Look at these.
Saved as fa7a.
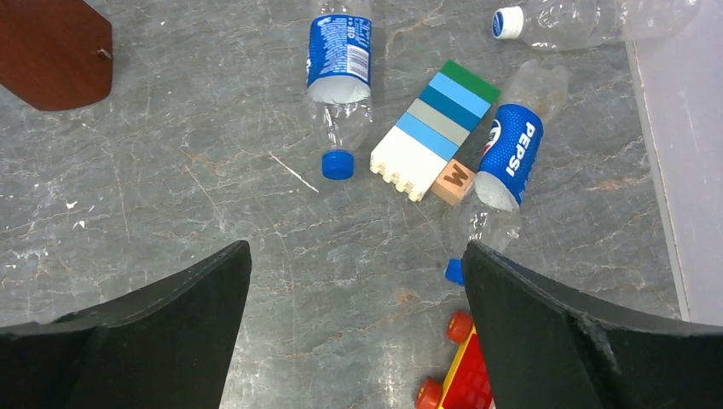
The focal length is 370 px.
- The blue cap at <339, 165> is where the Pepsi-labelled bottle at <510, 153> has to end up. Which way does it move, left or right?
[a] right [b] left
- b
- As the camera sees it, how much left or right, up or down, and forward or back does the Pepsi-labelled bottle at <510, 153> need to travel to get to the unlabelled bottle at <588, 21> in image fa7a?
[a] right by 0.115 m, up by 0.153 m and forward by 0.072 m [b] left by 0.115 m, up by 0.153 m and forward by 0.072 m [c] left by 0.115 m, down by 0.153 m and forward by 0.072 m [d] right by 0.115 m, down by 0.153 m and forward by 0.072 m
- a
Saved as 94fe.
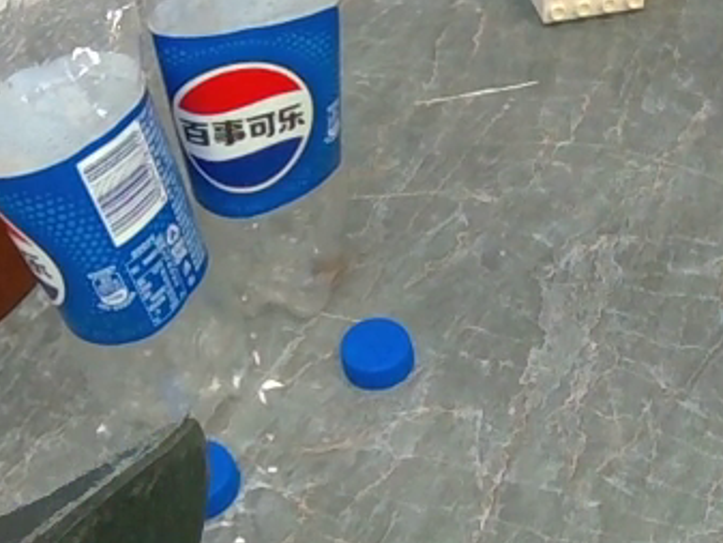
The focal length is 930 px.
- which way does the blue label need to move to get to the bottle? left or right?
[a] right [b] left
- b
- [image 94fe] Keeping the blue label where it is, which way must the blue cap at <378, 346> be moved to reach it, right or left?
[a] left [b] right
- a
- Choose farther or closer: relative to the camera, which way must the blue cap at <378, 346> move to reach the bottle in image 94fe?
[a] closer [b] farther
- a
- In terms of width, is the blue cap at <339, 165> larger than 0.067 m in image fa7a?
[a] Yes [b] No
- b
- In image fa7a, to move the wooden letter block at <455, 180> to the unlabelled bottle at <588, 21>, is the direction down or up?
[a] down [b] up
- b
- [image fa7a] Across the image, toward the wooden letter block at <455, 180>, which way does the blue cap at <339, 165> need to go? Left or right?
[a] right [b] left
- a
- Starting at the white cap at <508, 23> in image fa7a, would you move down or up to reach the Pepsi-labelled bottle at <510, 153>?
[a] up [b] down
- b
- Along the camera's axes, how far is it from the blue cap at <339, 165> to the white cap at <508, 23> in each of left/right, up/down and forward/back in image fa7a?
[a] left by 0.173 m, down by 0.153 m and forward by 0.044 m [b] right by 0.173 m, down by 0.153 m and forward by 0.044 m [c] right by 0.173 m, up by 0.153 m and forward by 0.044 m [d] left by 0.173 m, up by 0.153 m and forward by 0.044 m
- c
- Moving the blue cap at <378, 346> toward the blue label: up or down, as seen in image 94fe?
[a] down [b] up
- b
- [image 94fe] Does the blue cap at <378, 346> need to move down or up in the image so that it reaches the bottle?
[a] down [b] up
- b
